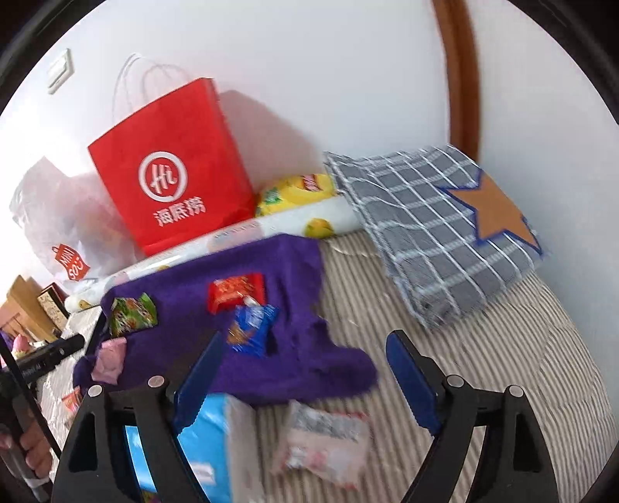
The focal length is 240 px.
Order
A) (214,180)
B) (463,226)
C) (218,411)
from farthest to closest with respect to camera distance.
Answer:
(214,180) > (463,226) > (218,411)

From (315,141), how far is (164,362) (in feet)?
1.401

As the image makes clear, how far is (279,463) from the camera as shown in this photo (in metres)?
0.145

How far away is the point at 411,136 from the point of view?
40.7cm

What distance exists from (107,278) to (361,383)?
0.444m

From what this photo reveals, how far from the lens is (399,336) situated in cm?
9.6

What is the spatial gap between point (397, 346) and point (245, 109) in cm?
42.0

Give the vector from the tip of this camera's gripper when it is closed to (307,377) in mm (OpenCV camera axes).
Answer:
(0, 44, 38)

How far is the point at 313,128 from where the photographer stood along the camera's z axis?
382 millimetres

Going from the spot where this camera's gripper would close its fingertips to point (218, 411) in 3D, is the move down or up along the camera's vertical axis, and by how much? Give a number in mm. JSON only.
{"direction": "down", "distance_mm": 62}

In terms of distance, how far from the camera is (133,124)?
0.222 meters

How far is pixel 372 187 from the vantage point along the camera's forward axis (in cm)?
28.9

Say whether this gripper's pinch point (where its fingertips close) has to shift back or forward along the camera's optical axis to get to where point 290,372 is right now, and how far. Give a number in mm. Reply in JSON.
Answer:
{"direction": "forward", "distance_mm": 62}

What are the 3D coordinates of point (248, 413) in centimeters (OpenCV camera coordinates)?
(-4.8, 12.0, 17.0)

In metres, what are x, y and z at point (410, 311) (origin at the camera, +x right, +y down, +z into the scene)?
(0.107, 0.043, 0.227)

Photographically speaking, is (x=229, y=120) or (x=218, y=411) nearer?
(x=218, y=411)

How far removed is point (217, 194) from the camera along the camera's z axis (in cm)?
32.3

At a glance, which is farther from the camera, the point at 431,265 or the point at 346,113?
the point at 346,113

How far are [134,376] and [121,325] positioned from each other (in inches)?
2.94

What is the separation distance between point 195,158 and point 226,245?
13.4 centimetres

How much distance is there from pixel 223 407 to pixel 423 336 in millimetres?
187

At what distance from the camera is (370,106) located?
0.361m

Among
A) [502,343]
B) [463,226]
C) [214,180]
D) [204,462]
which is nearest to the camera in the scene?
[204,462]

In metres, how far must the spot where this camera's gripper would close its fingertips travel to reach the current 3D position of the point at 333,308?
0.132

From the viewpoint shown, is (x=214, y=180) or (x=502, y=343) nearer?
(x=502, y=343)

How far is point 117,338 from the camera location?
0.816ft

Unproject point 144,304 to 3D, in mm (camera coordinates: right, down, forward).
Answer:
(-237, 51, 290)
